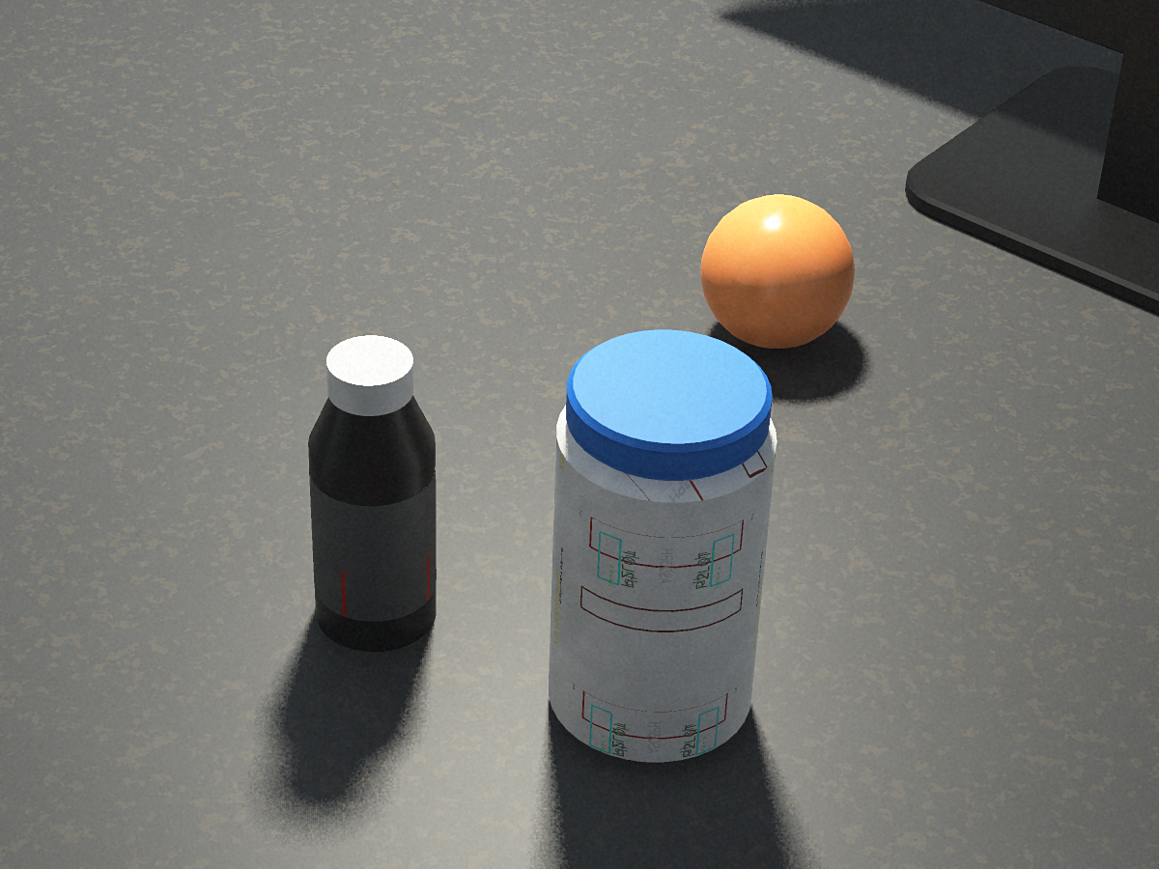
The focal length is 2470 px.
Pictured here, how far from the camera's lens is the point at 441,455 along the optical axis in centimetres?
100.5

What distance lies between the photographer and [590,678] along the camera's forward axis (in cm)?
84.7

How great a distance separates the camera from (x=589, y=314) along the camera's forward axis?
3.574ft

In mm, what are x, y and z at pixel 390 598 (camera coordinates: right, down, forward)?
(-68, 59, 895)

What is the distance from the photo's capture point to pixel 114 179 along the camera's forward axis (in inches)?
45.95

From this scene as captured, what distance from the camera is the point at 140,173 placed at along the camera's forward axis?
1172 millimetres

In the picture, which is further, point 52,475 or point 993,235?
point 993,235

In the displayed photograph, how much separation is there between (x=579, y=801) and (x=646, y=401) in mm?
149

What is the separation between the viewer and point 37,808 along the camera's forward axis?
0.842 m

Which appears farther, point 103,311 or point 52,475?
point 103,311

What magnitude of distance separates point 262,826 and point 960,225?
1.579ft

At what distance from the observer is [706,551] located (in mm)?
806

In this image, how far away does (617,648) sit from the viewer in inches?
32.74

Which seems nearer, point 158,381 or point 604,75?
point 158,381

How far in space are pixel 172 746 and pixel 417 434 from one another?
0.456 ft

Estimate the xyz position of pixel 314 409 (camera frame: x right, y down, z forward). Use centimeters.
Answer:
(-11.0, -1.0, 102.7)

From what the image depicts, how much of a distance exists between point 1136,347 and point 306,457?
36.6cm
